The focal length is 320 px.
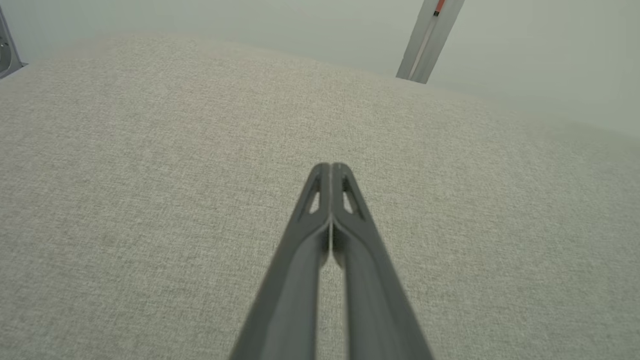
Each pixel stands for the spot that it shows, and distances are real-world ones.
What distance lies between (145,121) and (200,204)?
0.106m

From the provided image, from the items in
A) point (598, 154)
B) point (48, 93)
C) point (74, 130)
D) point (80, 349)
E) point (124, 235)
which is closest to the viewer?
point (80, 349)

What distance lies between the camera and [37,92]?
0.900ft

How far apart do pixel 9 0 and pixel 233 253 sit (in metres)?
0.946

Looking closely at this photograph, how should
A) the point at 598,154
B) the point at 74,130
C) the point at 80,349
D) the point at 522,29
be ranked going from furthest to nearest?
the point at 522,29 > the point at 598,154 > the point at 74,130 > the point at 80,349

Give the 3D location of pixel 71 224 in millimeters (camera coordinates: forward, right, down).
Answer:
(189, -151, 27)

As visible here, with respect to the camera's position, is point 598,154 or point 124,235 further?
point 598,154

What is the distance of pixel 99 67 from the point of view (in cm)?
31.7

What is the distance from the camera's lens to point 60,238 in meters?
0.183

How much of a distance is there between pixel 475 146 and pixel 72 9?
89.3 centimetres

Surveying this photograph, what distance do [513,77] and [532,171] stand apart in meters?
0.528

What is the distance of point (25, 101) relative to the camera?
262mm

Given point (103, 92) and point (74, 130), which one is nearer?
point (74, 130)

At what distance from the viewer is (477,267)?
0.724 feet

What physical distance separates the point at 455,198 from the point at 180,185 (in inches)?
8.46

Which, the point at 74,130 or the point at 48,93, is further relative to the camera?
the point at 48,93

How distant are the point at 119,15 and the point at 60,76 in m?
0.518

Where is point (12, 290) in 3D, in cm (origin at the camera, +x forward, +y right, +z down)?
(16.1, -16.0, 5.8)

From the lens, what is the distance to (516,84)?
2.399 feet

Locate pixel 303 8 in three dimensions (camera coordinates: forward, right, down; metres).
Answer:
(0.656, -0.035, -0.375)

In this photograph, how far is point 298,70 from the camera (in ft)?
1.269

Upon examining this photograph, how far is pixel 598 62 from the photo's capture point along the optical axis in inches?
26.73

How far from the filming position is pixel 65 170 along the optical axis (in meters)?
0.214
